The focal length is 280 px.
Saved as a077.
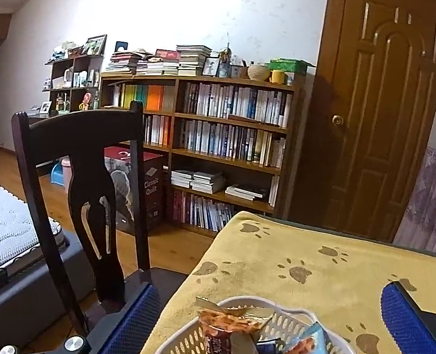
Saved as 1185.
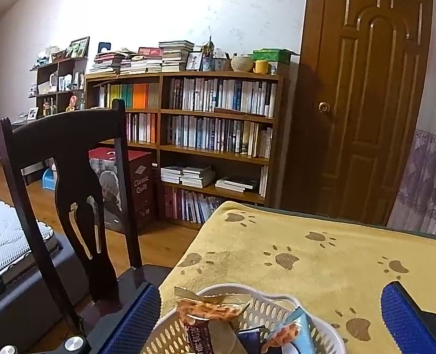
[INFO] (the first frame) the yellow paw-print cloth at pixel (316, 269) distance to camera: 1.5 feet
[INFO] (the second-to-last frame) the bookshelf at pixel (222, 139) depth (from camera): 6.1 feet
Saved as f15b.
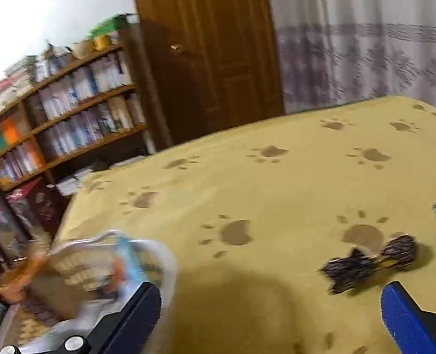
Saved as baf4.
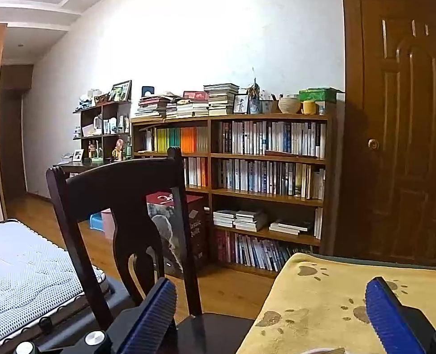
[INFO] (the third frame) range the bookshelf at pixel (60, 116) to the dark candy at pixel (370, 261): 6.0 feet
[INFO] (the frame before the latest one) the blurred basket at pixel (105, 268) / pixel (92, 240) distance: 0.1 feet
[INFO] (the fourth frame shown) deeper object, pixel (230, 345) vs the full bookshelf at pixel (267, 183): the full bookshelf at pixel (267, 183)
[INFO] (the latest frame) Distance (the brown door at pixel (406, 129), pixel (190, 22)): 6.3 feet
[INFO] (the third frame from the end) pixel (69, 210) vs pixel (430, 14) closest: pixel (69, 210)
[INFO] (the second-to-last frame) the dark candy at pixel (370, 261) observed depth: 0.6 feet
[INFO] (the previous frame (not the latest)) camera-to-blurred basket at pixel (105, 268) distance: 0.8 feet
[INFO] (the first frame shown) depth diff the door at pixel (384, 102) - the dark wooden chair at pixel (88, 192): 2.7 feet
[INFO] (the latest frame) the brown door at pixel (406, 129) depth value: 4.7 feet
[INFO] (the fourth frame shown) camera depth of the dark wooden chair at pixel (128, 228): 2.2 feet
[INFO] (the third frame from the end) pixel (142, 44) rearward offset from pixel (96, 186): 4.4 feet
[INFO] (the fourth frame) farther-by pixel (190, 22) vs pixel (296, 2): 1.6 feet
